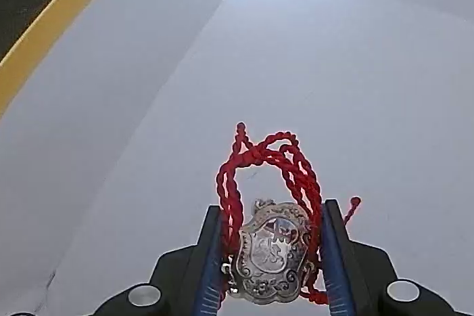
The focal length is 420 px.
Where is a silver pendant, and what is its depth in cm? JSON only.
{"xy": [271, 266], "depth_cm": 11.0}
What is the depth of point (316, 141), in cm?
22.5
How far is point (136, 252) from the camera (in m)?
0.194
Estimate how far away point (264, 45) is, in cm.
26.3
